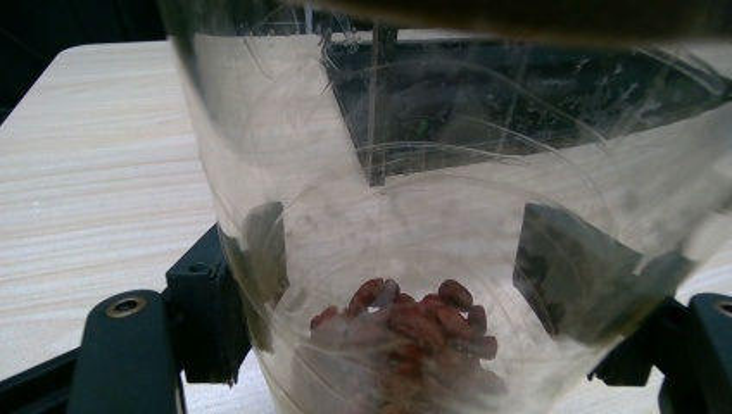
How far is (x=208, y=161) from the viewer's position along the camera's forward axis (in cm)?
23.1

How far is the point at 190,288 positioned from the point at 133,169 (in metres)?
0.201

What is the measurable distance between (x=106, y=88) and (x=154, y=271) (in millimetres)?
218

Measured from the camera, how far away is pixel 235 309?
8.0 centimetres

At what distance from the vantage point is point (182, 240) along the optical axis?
19.4 centimetres

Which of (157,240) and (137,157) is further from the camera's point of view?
(137,157)

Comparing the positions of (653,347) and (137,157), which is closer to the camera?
(653,347)

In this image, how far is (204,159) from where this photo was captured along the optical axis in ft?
0.771

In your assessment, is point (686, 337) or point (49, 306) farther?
point (49, 306)

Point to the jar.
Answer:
[432, 214]

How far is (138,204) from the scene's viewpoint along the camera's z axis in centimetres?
21.2

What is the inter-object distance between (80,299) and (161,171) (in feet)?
0.303

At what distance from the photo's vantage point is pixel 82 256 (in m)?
0.183

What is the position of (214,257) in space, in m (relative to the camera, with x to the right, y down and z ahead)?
(-0.032, 0.011, 0.078)

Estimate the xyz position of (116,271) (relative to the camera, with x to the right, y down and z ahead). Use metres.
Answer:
(-0.119, 0.031, 0.178)

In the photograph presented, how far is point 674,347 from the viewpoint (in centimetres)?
6.8

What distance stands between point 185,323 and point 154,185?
0.594ft

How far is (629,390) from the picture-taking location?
0.463 feet
